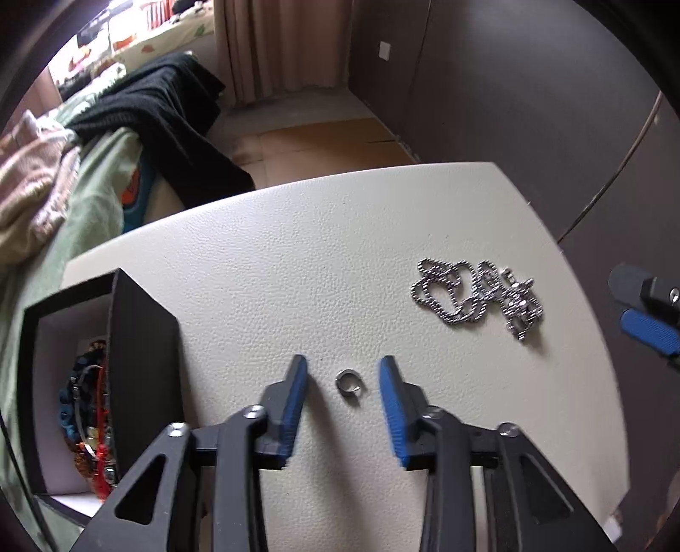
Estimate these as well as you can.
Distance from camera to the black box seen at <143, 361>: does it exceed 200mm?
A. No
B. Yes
A.

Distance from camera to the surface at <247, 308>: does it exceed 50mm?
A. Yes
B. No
A.

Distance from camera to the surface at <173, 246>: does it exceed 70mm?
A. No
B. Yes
B.

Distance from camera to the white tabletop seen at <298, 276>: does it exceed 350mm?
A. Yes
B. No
B.

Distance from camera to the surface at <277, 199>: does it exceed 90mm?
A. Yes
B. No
A.

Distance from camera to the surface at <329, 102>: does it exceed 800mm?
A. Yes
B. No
A.

